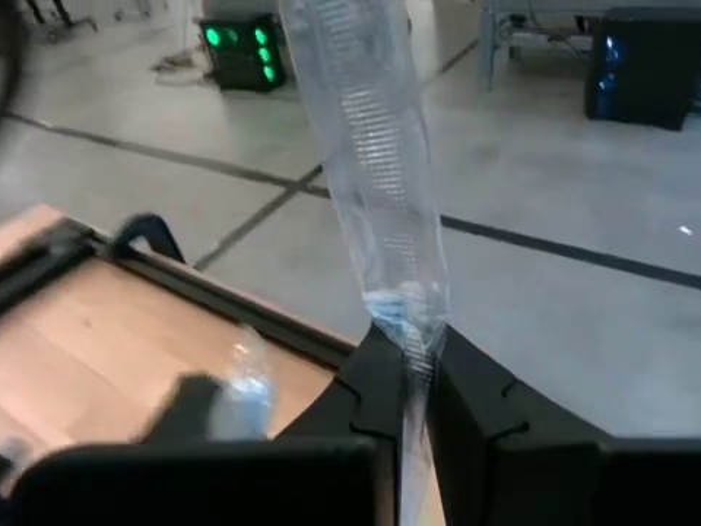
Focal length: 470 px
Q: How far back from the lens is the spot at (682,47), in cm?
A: 201.8 cm
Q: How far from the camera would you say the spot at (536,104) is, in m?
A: 2.617 m
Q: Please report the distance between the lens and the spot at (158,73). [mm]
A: 4039 mm
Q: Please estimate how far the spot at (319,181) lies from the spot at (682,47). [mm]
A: 1746 mm
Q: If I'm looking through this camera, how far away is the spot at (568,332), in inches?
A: 55.6 in
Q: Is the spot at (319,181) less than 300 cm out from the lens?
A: Yep
